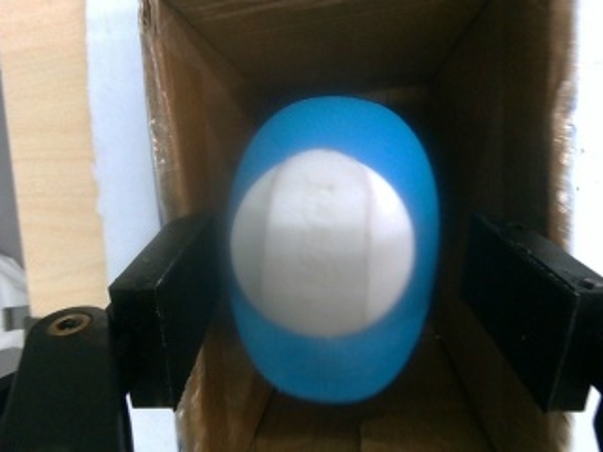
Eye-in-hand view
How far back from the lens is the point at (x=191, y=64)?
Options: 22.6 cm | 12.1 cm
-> 12.1 cm
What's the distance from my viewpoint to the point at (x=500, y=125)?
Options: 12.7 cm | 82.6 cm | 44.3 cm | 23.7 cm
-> 12.7 cm
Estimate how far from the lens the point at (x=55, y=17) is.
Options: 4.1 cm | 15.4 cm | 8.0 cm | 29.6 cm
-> 29.6 cm
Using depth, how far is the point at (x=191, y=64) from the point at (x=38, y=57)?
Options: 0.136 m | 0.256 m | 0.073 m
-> 0.256 m
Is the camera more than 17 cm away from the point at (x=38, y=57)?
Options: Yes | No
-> Yes
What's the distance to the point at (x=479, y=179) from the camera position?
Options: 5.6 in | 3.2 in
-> 5.6 in
